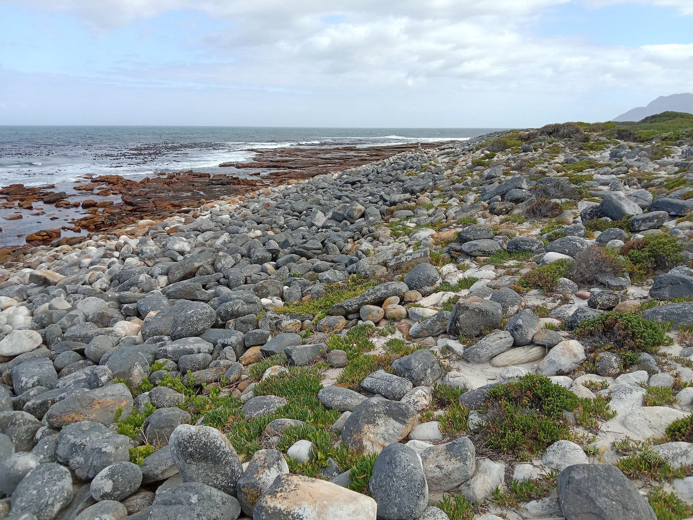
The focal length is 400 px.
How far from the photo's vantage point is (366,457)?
3785 millimetres

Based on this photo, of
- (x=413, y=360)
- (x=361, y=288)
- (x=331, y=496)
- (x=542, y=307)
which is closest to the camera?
(x=331, y=496)

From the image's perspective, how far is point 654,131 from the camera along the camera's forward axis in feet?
90.1

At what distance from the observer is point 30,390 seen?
19.7 ft

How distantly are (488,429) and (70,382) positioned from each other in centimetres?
600

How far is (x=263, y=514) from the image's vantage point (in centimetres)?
309

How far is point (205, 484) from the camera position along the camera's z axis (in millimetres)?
3549

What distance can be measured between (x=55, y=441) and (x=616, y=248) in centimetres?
935

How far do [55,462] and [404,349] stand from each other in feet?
14.6

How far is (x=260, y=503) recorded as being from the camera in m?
3.18

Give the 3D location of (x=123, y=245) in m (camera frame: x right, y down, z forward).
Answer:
(-8.70, -0.57, 15.57)

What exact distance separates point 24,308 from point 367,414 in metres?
9.41

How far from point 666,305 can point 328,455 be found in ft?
15.5

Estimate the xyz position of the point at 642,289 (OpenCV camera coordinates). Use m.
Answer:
(4.75, 0.47, 6.41)

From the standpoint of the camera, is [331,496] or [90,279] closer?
[331,496]

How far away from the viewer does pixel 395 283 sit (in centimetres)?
805

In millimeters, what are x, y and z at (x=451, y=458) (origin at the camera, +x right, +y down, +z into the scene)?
(936, 1772, 3559)

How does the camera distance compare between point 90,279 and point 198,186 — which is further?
point 198,186

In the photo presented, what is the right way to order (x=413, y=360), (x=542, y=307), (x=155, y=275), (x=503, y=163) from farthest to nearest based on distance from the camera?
(x=503, y=163), (x=155, y=275), (x=542, y=307), (x=413, y=360)

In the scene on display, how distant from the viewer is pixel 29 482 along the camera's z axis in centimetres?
393

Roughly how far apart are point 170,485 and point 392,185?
19701 mm

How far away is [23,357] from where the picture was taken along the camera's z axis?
23.1 feet

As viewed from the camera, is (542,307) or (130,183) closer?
(542,307)
